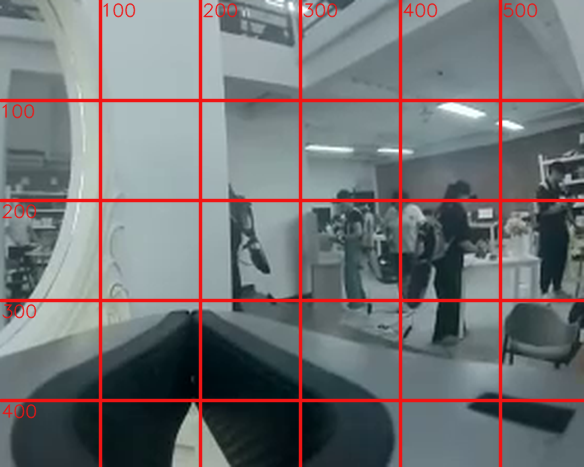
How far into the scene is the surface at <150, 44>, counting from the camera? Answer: around 2.4 feet
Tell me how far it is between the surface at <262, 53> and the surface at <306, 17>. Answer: around 3.1 feet
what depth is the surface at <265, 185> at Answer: around 14.2 feet
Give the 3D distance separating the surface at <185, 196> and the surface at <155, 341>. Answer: around 2.6 feet
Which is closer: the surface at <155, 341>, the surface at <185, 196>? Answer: the surface at <155, 341>
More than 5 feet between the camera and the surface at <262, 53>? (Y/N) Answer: Y
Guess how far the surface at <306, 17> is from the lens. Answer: around 11.0 feet
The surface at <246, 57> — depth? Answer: around 9.4 feet
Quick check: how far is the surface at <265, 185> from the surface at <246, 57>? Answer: around 6.1 feet
